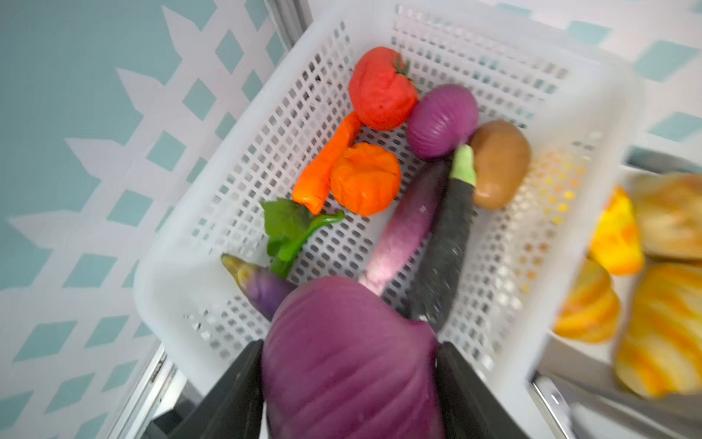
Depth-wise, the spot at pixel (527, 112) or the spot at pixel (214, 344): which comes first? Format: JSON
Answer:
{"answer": "spot at pixel (214, 344)"}
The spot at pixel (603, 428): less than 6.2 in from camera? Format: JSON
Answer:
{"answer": false}
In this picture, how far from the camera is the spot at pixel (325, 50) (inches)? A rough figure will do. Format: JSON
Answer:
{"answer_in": 10}
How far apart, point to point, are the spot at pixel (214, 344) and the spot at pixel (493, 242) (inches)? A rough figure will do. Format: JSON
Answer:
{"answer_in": 10}
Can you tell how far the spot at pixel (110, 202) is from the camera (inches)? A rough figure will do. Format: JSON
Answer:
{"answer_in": 9}
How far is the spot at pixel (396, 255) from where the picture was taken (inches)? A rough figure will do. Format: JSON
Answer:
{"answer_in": 9}
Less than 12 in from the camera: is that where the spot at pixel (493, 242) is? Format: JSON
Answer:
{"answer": true}
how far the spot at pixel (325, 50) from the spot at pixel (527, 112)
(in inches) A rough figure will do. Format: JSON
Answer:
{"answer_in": 8}
